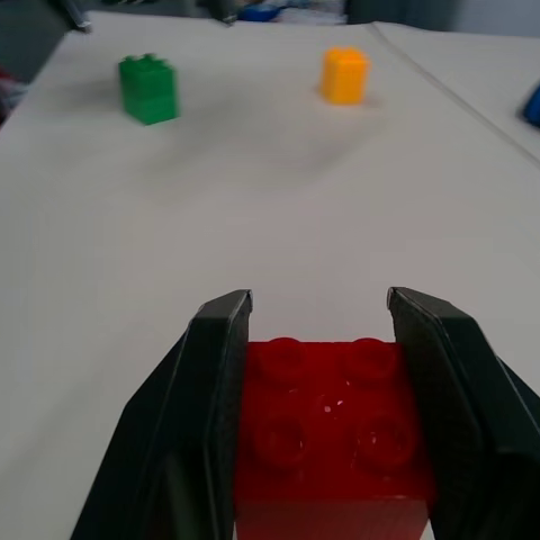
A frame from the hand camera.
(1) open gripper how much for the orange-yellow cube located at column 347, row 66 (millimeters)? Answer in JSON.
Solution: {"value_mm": 38}
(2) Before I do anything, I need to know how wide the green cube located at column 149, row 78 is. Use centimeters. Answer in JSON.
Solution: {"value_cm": 4.1}
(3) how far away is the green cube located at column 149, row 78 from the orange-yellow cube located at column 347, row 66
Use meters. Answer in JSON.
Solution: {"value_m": 0.168}
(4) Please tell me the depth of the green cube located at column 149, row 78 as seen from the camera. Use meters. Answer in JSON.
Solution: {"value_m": 0.311}
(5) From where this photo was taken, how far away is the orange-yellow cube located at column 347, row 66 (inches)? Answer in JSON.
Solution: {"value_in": 15.0}
